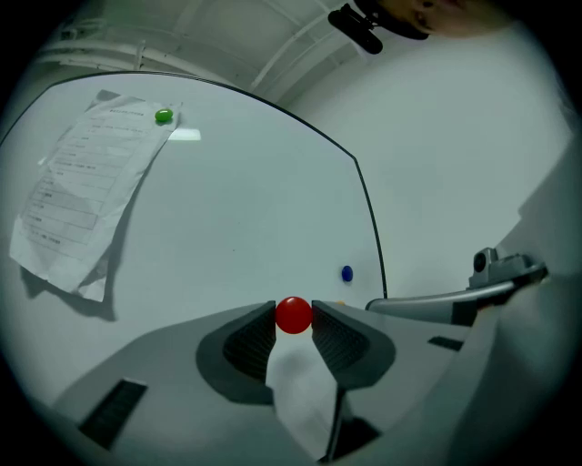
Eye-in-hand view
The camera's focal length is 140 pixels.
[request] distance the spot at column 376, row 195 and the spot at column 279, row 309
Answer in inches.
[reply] 26.1
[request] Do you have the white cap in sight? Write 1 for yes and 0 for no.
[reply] 0
